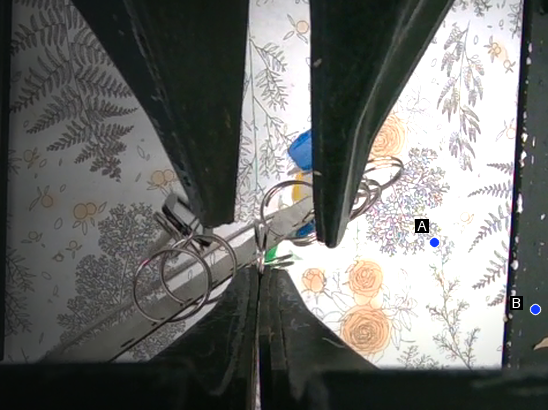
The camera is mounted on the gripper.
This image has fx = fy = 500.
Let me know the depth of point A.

Somewhere near 15 inches.

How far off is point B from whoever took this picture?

Close to 15 inches.

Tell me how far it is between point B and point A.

Just about 4 inches.

